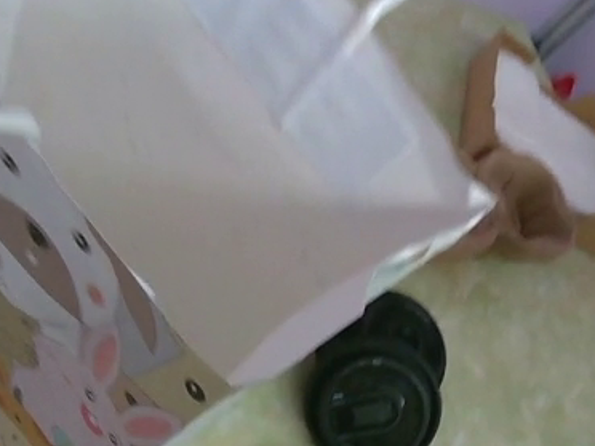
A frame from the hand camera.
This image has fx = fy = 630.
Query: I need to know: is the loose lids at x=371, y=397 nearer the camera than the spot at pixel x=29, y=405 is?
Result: no
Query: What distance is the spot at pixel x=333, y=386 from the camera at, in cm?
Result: Depth: 38.7 cm.
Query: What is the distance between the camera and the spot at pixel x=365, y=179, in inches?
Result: I'd estimate 9.2 in.
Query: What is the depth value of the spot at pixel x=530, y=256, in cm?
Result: It's 54.4 cm away.
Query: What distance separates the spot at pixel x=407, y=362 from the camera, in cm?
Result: 39.3 cm.
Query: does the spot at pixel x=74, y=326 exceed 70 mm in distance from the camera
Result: yes
